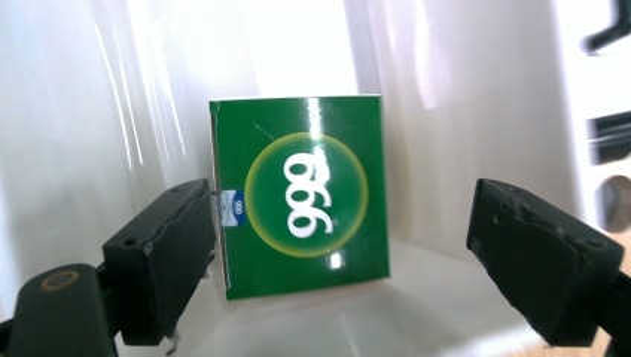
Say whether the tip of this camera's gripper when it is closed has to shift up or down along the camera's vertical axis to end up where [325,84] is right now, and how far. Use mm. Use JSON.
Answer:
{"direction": "up", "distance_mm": 70}

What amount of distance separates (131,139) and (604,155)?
12.97 inches

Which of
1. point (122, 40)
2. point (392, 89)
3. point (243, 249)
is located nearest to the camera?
point (243, 249)

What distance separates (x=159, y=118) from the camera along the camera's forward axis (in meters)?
0.199

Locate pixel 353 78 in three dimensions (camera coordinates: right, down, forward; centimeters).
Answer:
(2.6, -6.8, 22.0)

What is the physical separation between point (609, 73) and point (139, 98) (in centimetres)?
31.7

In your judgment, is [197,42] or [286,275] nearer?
[286,275]

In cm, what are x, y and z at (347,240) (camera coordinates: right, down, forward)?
(1.4, 2.7, 14.3)

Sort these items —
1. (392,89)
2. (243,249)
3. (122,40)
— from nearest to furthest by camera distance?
(243,249)
(122,40)
(392,89)

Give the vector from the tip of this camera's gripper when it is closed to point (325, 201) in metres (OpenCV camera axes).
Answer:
(-0.004, 0.004, 0.028)

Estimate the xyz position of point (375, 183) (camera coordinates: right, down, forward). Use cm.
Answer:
(2.7, 0.3, 14.5)

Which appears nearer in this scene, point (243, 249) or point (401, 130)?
point (243, 249)

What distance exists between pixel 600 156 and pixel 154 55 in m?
0.320

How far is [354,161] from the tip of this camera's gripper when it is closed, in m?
0.034

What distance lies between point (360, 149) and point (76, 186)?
0.171 meters

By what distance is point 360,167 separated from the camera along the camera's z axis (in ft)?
0.469

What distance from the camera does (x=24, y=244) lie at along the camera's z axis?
0.189m

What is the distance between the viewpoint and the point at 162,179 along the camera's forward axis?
0.200 m

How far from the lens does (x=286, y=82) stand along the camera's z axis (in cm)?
21.2

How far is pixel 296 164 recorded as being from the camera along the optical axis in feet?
0.450

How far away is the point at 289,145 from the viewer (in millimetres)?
136

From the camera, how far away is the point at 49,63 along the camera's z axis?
0.611 ft

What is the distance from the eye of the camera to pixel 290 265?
0.139m

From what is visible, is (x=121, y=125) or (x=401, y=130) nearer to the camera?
(x=121, y=125)

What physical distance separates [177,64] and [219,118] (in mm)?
94

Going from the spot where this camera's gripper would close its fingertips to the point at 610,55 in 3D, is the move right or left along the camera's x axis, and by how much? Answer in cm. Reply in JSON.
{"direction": "right", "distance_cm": 19.9}
